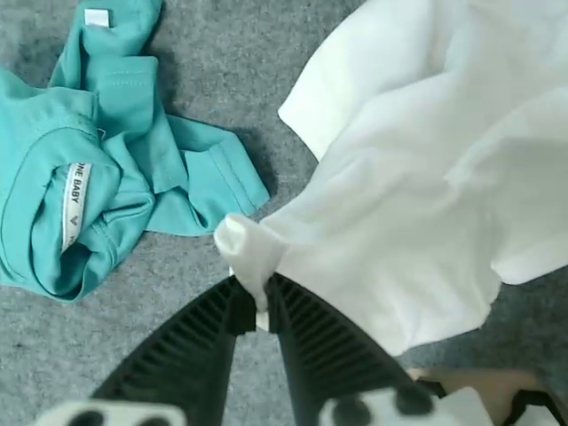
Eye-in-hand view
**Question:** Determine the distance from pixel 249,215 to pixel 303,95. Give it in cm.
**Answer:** 7.6

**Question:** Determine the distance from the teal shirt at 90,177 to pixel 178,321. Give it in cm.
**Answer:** 13.9

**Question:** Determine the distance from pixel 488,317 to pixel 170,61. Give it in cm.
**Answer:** 23.1

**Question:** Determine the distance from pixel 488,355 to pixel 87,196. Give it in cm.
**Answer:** 23.4

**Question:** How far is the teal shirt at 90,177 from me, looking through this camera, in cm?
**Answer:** 21.1

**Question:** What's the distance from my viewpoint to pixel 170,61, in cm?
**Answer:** 23.9

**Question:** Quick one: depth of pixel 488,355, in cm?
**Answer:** 22.0

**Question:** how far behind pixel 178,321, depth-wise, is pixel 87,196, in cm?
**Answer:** 11.2

